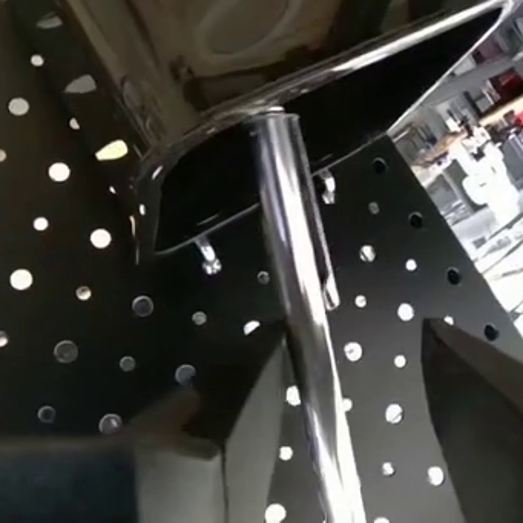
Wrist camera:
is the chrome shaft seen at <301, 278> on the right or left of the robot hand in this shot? left
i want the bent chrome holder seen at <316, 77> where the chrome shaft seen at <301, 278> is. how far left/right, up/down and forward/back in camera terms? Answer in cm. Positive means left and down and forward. +0.3, +3.7, +1.1
